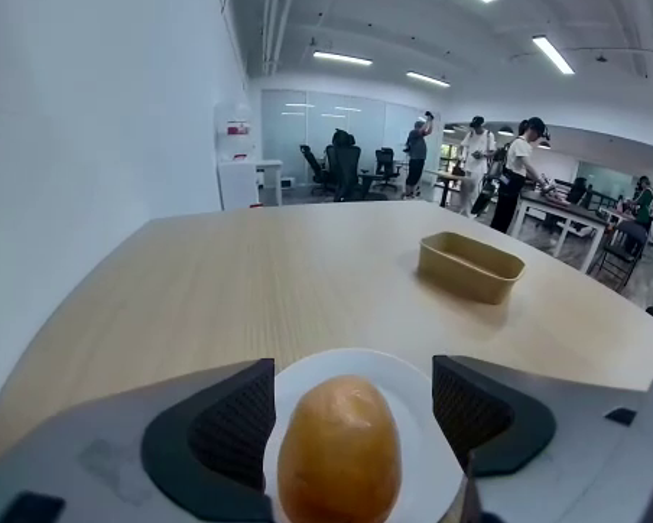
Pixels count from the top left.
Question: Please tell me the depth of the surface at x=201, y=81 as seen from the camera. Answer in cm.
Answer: 96.4 cm

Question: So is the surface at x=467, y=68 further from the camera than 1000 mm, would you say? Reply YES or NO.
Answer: YES

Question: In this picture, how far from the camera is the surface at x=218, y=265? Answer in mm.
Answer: 354 mm

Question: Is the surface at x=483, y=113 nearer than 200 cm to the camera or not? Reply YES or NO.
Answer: NO

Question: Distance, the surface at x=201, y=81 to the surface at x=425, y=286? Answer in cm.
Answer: 154.1 cm

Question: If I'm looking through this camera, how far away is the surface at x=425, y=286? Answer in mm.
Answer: 296 mm

